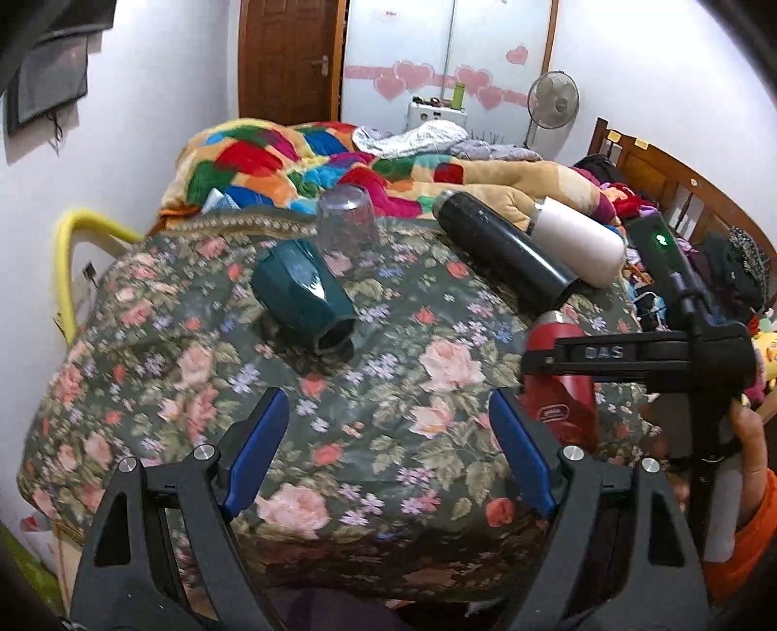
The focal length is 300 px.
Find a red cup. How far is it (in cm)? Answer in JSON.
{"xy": [559, 383], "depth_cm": 17.3}
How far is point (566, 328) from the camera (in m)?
0.196
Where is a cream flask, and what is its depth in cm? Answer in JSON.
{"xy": [578, 240], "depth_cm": 31.1}
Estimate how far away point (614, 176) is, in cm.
97.0
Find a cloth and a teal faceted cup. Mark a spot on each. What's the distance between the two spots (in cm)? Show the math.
Cloth: pixel (340, 388), depth ≈ 22.9 cm
Teal faceted cup: pixel (303, 301), depth ≈ 21.9 cm
Offset across the image ≈ 7.3 cm
Depth offset = 22.9 − 21.9 = 1.0 cm
Straight-line distance = √(offset across the image² + depth offset²) = √(7.3² + 1.0²) = 7.4 cm
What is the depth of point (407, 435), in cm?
20.5
